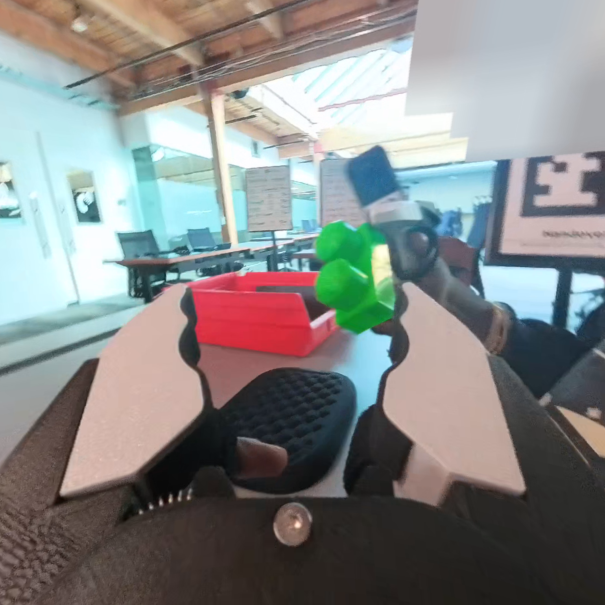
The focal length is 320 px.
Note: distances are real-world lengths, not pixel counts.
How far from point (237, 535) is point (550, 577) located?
0.154ft

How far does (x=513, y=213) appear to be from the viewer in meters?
0.56

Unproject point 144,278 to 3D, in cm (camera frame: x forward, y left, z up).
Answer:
(260.7, 132.3, 20.2)

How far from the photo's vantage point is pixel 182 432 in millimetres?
66

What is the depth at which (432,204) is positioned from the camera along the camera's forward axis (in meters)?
0.25

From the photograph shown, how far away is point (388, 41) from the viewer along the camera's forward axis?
3.63m

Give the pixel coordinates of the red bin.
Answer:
[257,316]

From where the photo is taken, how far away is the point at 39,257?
4230 millimetres

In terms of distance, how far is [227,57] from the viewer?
4.39 metres

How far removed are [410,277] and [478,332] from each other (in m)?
0.13

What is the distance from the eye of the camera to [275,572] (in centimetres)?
4.4

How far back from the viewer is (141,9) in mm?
3452

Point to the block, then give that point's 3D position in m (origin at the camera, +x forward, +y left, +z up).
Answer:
(354, 284), at (0.179, -0.029, 0.010)

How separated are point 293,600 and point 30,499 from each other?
4.9cm

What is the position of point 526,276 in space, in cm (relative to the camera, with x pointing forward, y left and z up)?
(387.0, -268.3, 31.4)

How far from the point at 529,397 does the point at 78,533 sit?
0.312 feet

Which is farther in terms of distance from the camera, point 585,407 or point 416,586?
point 585,407

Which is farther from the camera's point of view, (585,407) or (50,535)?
(585,407)
